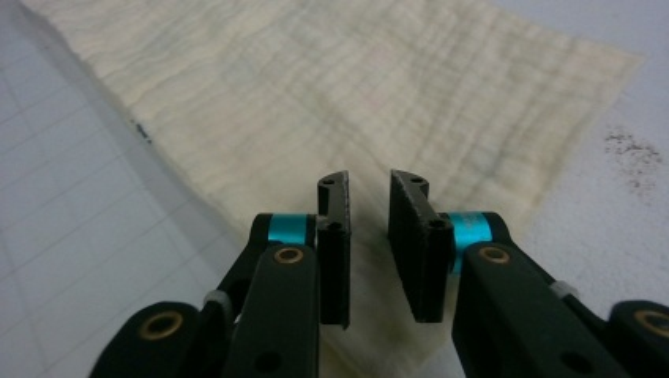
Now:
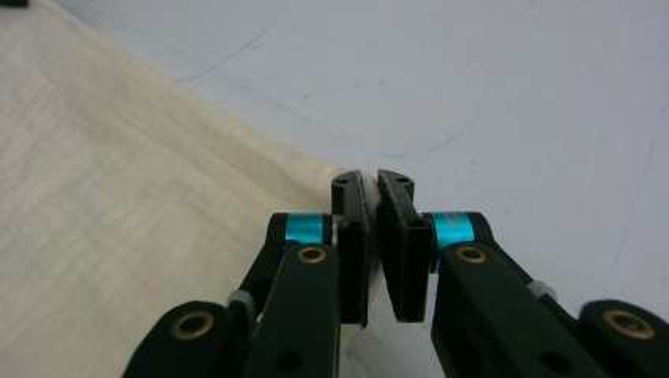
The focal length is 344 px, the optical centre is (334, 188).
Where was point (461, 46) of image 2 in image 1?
out of view
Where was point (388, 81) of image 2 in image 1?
out of view
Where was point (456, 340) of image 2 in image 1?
on the gripper
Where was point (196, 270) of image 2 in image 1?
[450, 45]
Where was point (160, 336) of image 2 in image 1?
on the gripper
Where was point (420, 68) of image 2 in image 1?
out of view
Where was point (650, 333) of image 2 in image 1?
on the gripper
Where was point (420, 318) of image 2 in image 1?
on the gripper
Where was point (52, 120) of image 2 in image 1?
out of view
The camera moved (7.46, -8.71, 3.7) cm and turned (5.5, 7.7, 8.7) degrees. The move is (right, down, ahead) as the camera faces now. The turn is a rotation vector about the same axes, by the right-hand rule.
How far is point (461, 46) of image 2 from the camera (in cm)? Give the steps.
Same point in image 1: out of view, so can't triangulate
Depth ≈ 19.2 cm
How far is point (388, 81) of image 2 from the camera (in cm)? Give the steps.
Same point in image 1: out of view, so can't triangulate
Depth ≈ 17.9 cm
